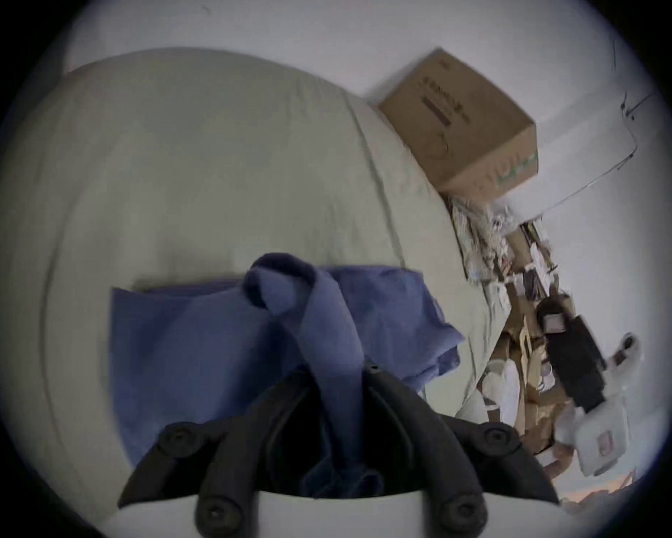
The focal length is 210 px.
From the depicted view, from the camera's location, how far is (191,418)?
99 millimetres

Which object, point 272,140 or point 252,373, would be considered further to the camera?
point 272,140

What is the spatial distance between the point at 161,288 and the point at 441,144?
2.979 feet

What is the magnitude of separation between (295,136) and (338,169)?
10.5 centimetres

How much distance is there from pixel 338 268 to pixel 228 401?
0.185 meters

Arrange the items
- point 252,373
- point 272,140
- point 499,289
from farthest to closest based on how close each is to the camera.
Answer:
point 499,289 → point 272,140 → point 252,373

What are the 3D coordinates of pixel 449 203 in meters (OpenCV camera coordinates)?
(0.432, -0.251, 0.684)

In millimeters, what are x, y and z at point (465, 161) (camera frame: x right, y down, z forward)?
(465, -391, 583)

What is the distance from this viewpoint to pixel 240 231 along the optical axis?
202mm

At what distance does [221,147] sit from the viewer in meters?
0.226

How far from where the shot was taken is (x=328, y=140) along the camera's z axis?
383mm

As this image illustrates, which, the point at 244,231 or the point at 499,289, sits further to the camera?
the point at 499,289

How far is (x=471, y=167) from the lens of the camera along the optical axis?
22.71 inches

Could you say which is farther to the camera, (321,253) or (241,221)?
(321,253)

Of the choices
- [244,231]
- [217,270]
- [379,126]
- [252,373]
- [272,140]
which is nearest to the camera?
[252,373]

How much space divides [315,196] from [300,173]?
4.7 centimetres

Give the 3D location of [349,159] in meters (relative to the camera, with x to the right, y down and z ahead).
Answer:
(0.027, -0.229, 0.391)

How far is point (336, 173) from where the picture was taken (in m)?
0.343

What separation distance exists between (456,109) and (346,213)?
0.750m

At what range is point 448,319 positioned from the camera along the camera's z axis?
0.374 metres

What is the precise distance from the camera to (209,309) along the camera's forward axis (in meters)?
0.144

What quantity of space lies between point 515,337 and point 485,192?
91.5cm

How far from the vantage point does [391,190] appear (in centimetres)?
43.8
